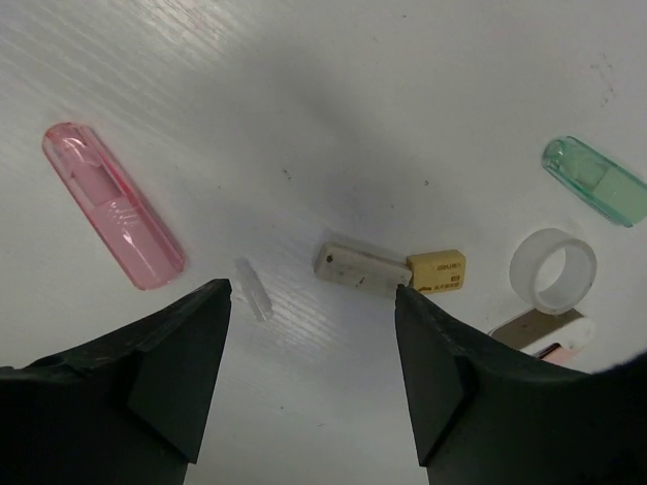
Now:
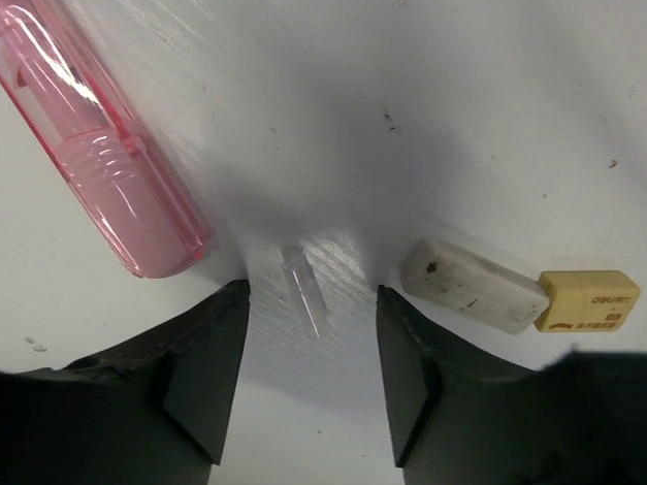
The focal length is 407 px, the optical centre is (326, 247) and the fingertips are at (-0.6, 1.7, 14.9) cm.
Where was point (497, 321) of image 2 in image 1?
[382, 291]
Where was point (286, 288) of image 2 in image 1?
[240, 287]
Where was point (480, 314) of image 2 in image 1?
[369, 287]
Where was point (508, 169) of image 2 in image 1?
[365, 193]
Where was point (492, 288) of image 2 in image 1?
[372, 268]
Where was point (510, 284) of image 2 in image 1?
[383, 264]
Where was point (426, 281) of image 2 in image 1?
[328, 268]
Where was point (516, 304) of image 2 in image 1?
[391, 277]
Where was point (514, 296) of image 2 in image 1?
[388, 272]
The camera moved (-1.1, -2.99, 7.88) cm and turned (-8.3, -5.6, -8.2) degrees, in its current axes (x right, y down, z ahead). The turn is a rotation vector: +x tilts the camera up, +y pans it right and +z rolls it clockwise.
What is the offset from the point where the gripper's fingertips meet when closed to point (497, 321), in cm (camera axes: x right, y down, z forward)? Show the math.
Same point in image 1: (382, 291)
Lens distortion: small
Corrected for the turn = (382, 291) rotated by (8.3, 5.6, 8.2) degrees = (420, 243)
Disparity in y = 243 − 321 = -78 px
Pixels from centre = 243 − 247 = -4 px
Depth = (focal length × move down − pixels from centre × move ahead) / disparity = (407 × (-2.99) − (-4) × 7.88) / (-78) = (-1216.93 − (-31.52)) / (-78) = -1185.41 / (-78) = 15.2 cm
Right of the camera = (x − centre x) × depth / focal length = (497 − 326) × 15.2 / 407 = 6.4 cm
Down from the camera = (y − centre y) × depth / focal length = (321 − 247) × 15.2 / 407 = 2.8 cm
Offset = (right, down, depth) − fingertips = (6.4, 2.8, 15.2) − (-0.6, 1.7, 14.9) = (7.0, 1.1, 0.3) cm
Between the fingers? no
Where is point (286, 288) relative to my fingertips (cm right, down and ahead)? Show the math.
Same point in image 1: (240, 287)
Lens distortion: small
Corrected for the turn = (240, 287) rotated by (8.3, 5.6, 8.2) degrees = (280, 218)
Disparity in y = 218 − 288 = -70 px
Pixels from centre = 218 − 247 = -29 px
Depth = (focal length × move down − pixels from centre × move ahead) / disparity = (407 × (-2.99) − (-29) × 7.88) / (-70) = (-1216.93 − (-228.52)) / (-70) = -988.41 / (-70) = 14.1 cm
Right of the camera = (x − centre x) × depth / focal length = (286 − 326) × 14.1 / 407 = -1.4 cm
Down from the camera = (y − centre y) × depth / focal length = (288 − 247) × 14.1 / 407 = 1.4 cm
Offset = (right, down, depth) − fingertips = (-1.4, 1.4, 14.1) − (-0.6, 1.7, 14.9) = (-0.8, -0.3, -0.8) cm
Between the fingers? yes
